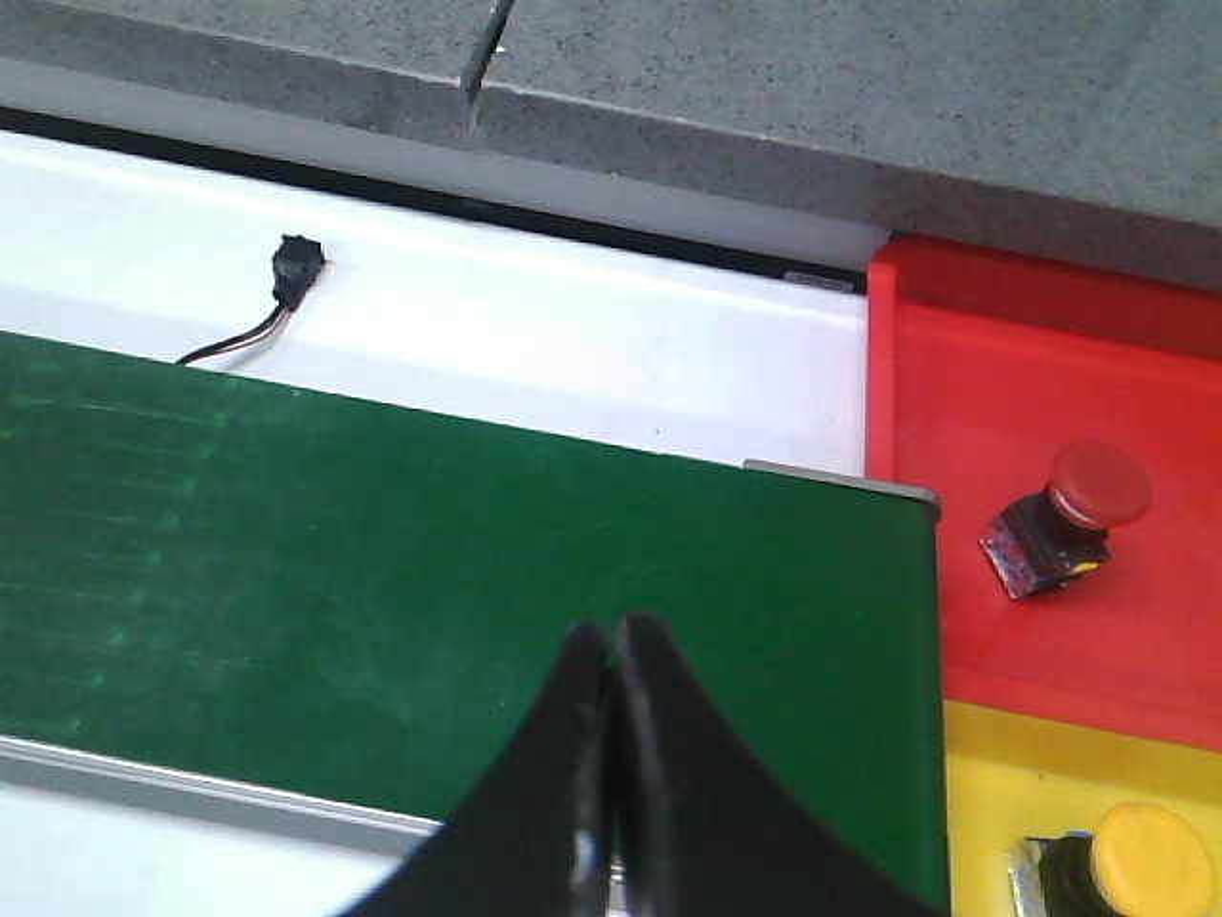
In this photo, which way must the red button at [1100, 486] travel vertically to reach the yellow button at [1152, 868]: up or down? Answer in JSON.
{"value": "down"}
Is the red tray at [1007, 358] closer to the camera or farther from it than the yellow button at [1152, 868]? Answer in JSON.
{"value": "farther"}
From what you can see on screen, is the yellow tray at [1024, 774] up or down from the red tray at [1007, 358]? Answer in JSON.
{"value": "down"}
